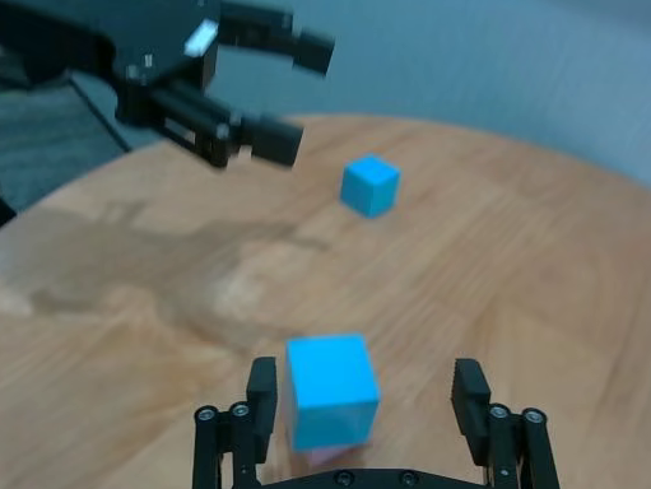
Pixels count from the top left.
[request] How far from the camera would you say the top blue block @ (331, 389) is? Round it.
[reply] 18 centimetres
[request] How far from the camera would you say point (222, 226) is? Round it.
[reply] 34 centimetres
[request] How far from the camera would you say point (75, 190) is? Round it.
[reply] 35 centimetres
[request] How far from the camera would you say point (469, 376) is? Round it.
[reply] 16 centimetres
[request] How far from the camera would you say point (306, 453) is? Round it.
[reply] 22 centimetres
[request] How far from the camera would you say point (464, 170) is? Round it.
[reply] 44 centimetres
